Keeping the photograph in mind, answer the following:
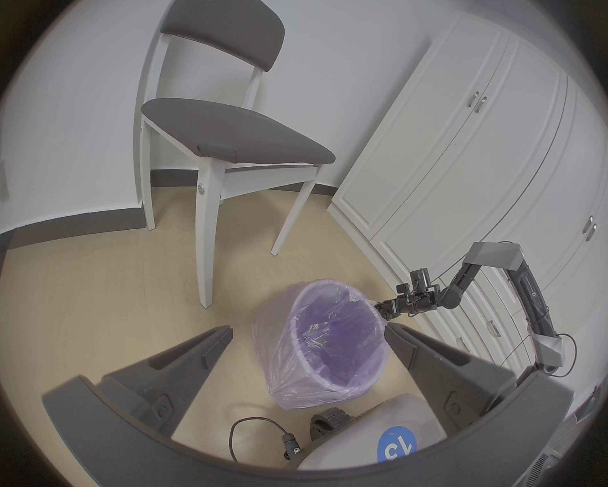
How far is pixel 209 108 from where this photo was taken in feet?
0.863

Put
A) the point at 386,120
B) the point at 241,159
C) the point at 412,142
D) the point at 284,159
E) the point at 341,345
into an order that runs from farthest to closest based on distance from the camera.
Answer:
1. the point at 386,120
2. the point at 412,142
3. the point at 341,345
4. the point at 284,159
5. the point at 241,159

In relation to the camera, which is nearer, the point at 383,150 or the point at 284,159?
the point at 284,159

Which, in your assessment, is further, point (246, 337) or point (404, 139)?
point (404, 139)

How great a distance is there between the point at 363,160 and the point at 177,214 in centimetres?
101.3

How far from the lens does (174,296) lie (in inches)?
15.16

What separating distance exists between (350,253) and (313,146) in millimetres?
697

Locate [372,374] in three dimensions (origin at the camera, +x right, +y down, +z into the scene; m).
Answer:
(0.125, 0.238, 0.239)

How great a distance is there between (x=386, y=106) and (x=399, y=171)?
0.642 meters

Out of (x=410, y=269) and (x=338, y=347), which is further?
(x=410, y=269)

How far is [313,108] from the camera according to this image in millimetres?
748

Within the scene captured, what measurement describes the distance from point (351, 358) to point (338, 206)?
0.933 metres

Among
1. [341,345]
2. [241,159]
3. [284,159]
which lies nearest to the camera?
[241,159]

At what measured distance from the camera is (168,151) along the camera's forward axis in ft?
1.775

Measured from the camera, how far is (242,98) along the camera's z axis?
55.5cm

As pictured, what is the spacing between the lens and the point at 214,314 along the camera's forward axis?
410mm

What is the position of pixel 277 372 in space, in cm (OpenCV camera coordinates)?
(-4.0, 19.3, 20.9)

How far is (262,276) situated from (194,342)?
529 millimetres

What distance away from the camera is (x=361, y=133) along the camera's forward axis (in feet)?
3.389

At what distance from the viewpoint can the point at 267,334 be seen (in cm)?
26.6

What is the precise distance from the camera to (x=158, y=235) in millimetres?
477

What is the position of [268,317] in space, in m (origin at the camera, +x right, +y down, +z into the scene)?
(-0.069, 0.141, 0.298)

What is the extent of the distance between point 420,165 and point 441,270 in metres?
0.529
